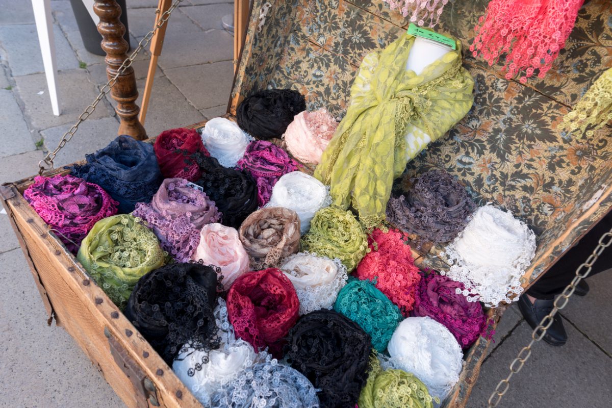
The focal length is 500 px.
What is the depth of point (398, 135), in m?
1.105
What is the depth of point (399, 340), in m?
1.031
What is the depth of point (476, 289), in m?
1.090
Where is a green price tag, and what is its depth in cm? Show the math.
Position in the image: (431, 35)
Edges: (408, 27), (456, 45)
Apparent size = sqrt((456 - 408)**2 + (45 - 27)**2) = 51 px
Real size ~ 11.0 cm
Distance = focal length * real size / apparent size = 500 * 11.0 / 51 = 107.8 cm
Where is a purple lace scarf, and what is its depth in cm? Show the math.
Position in the image: (70, 206)
Edges: (25, 190), (112, 214)
Apparent size = sqrt((112 - 25)**2 + (214 - 190)**2) = 90 px
Real size ~ 18.9 cm
Distance = focal length * real size / apparent size = 500 * 18.9 / 90 = 105.0 cm
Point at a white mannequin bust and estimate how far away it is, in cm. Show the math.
Position in the image: (419, 64)
Edges: (407, 148), (426, 39)
Apparent size = sqrt((426 - 407)**2 + (148 - 39)**2) = 111 px
Real size ~ 24.3 cm
Distance = focal length * real size / apparent size = 500 * 24.3 / 111 = 109.5 cm
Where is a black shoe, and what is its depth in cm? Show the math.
Position in the image: (539, 314)
Edges: (520, 296), (565, 343)
Apparent size = sqrt((565 - 520)**2 + (343 - 296)**2) = 65 px
Real size ~ 20.0 cm
Distance = focal length * real size / apparent size = 500 * 20.0 / 65 = 153.8 cm
